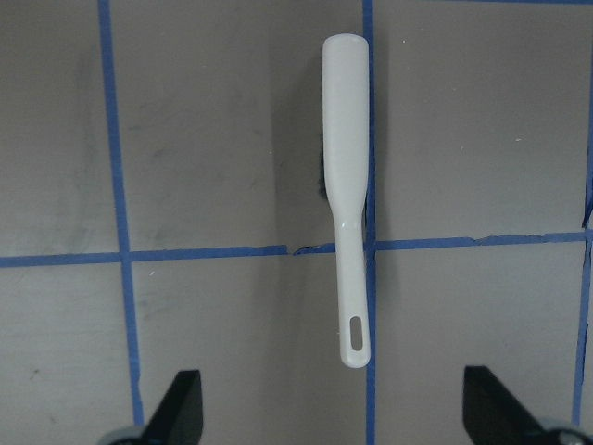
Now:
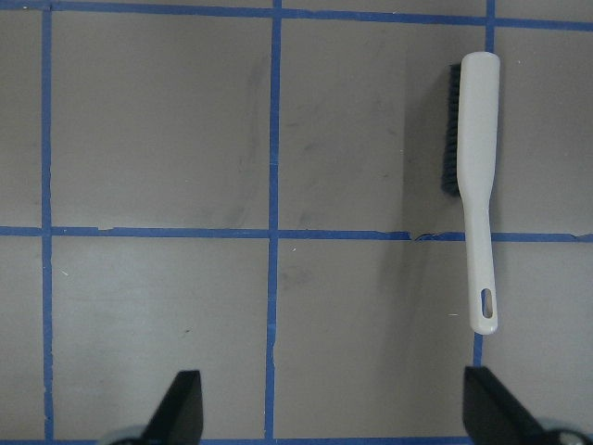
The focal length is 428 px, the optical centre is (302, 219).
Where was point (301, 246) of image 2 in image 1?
[159, 268]
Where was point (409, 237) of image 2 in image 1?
[285, 252]
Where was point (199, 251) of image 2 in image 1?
[38, 282]
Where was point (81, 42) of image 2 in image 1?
out of view
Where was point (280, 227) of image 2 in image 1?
[132, 249]
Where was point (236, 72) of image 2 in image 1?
[60, 67]
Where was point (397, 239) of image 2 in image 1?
[272, 254]
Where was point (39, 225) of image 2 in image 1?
out of view
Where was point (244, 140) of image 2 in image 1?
[78, 149]
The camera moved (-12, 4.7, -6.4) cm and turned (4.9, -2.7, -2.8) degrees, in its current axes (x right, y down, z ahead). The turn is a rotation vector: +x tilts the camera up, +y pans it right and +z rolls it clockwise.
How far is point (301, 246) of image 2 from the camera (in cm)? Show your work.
Match in image 1: (159, 268)
Lens distortion: small
With the camera's turn undone = (159, 268) rotated by (-4.9, 2.7, 2.8) degrees = (176, 298)
Shift in x = 176 - 301 = -125 px
Pixels from centre = 176 - 302 = -126 px
Depth = (focal length * move right - pixels from centre * move ahead) / shift = (428 * (-12) - (-126) * (-6.4)) / (-125) = (-5136 - 806.4) / (-125) = -5942.4 / (-125) = 47.5 cm
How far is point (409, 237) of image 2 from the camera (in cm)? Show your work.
Match in image 1: (285, 252)
Lens distortion: small
With the camera's turn undone = (285, 252) rotated by (-4.9, 2.7, 2.8) degrees = (303, 289)
Shift in x = 303 - 409 = -106 px
Pixels from centre = 303 - 302 = 1 px
Depth = (focal length * move right - pixels from centre * move ahead) / shift = (428 * (-12) - 1 * (-6.4)) / (-106) = (-5136 - (-6.4)) / (-106) = -5129.6 / (-106) = 48.4 cm
